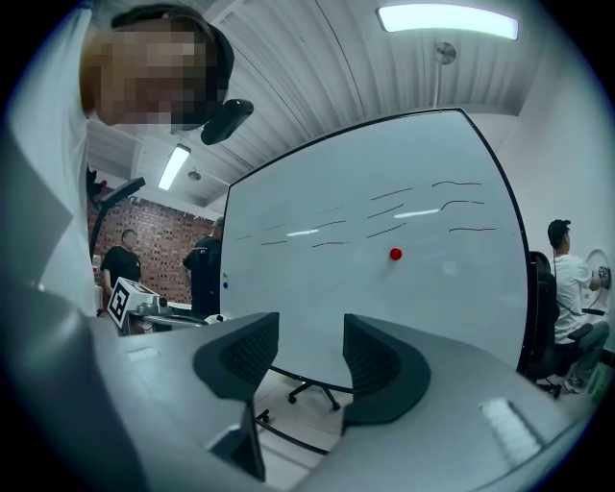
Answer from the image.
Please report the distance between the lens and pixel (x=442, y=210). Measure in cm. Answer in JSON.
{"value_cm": 30.7}

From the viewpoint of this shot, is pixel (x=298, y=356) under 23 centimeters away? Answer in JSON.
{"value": false}

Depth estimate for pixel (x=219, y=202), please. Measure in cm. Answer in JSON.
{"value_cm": 315.2}

